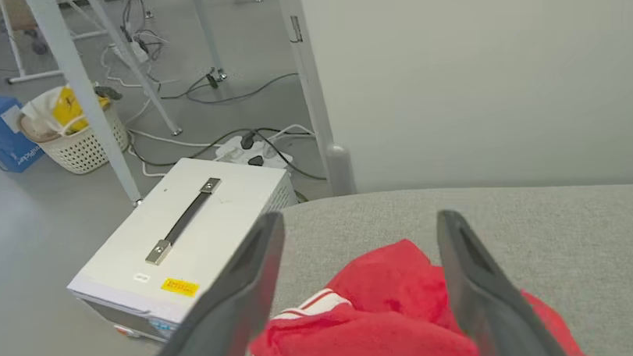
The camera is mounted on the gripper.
(1) I'm trying to tell which is farther from the camera, the point at 269,263 or the black handle. Answer 'can't see it' if you can't see it.
Solution: black handle
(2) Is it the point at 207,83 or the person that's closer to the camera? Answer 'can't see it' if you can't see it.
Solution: can't see it
